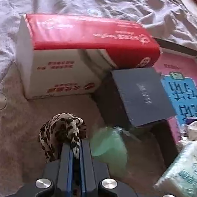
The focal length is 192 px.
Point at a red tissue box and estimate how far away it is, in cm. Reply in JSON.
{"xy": [79, 52], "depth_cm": 19.2}
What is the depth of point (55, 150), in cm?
12.1
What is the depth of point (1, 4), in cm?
30.3
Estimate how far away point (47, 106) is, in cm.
23.1
